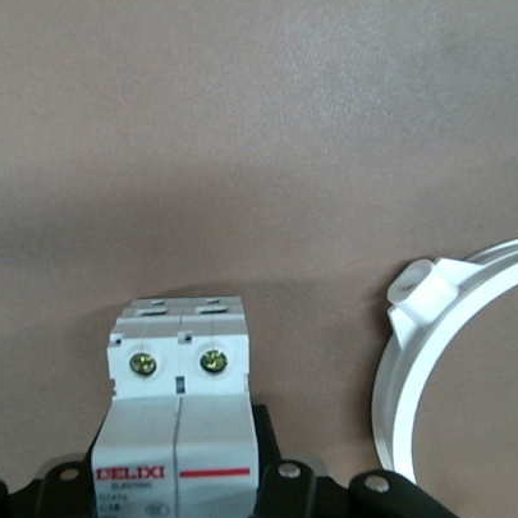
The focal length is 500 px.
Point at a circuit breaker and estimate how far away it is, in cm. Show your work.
Position in the image: (174, 459)
Edge pixels: (102, 425), (253, 425)
Span in pixels = 253 − 102 = 151 px
Physical span ≈ 3.5 cm
Depth = focal length × physical span / span in pixels = 500 × 3.5 / 151 = 11.6 cm
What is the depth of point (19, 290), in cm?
16.1
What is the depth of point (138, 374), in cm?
12.6
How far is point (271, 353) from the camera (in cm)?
16.8
